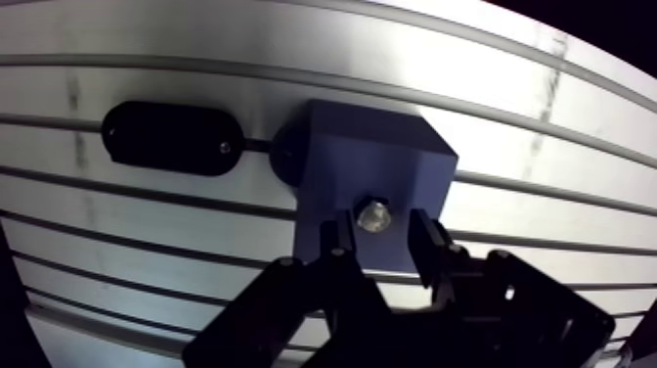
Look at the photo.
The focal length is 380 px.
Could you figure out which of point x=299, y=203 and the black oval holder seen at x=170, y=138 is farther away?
the black oval holder seen at x=170, y=138
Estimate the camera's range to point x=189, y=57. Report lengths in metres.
approximately 0.226 m
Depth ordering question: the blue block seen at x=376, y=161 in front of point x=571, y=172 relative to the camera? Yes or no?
yes
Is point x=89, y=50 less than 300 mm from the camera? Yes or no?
yes
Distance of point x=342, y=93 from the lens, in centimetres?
approximately 23.3 cm
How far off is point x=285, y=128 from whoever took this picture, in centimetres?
approximately 23.4 cm
